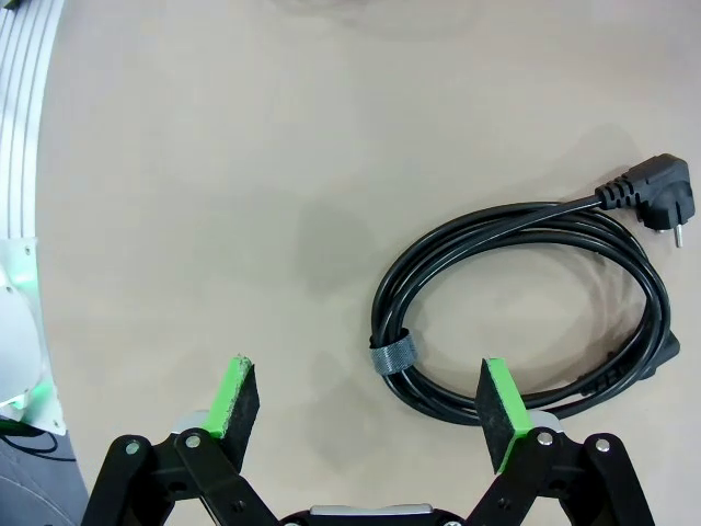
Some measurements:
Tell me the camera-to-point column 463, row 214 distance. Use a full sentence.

In this image, the depth of point column 463, row 214 is roughly 0.184 m.

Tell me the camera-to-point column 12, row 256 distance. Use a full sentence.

In this image, the depth of point column 12, row 256 is roughly 0.343 m.

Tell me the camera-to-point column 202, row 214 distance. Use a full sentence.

In this image, the depth of point column 202, row 214 is roughly 0.191 m.

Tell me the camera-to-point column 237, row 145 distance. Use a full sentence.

In this image, the depth of point column 237, row 145 is roughly 0.186 m.

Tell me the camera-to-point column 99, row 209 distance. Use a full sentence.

In this image, the depth of point column 99, row 209 is roughly 0.194 m.

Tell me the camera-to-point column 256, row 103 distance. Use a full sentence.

In this image, the depth of point column 256, row 103 is roughly 0.183 m.

